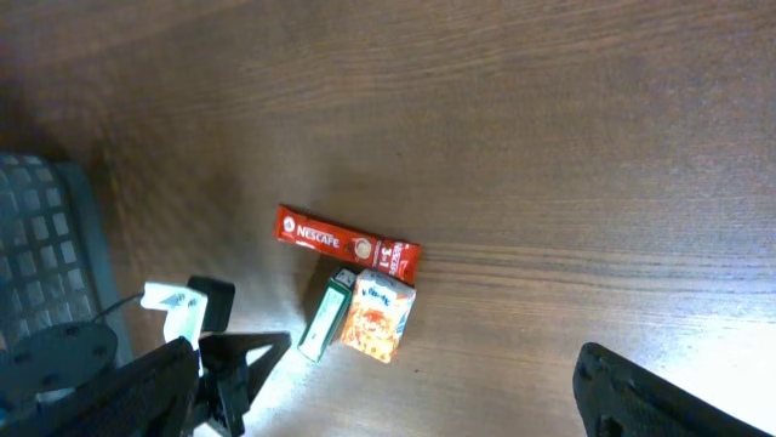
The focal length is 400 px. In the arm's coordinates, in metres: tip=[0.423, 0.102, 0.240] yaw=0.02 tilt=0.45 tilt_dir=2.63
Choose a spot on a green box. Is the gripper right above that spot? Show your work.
Green box: at (332, 308)
Where the gripper would land: (504, 203)
Gap right in the image ≈ -0.143 m
Gap up in the image ≈ -0.105 m
Image right, in the arm's axes = (cos(yaw), sin(yaw)) = (cos(0.02), sin(0.02)) = (1.000, 0.020)
Image up, in the arm's axes = (-sin(yaw), cos(yaw)) = (-0.020, 1.000)
Move = gap right × image right + gap up × image up = -0.143 × (1.000, 0.020) + (-0.105) × (-0.020, 1.000) = (-0.141, -0.108) m
Target = tip + move = (0.423, 0.102) + (-0.141, -0.108) = (0.282, -0.006) m
Distance to move = √((-0.141)² + (-0.108)²) = 0.178 m
Lined up (within 0.02 m)? 0.178 ≥ 0.02, so no
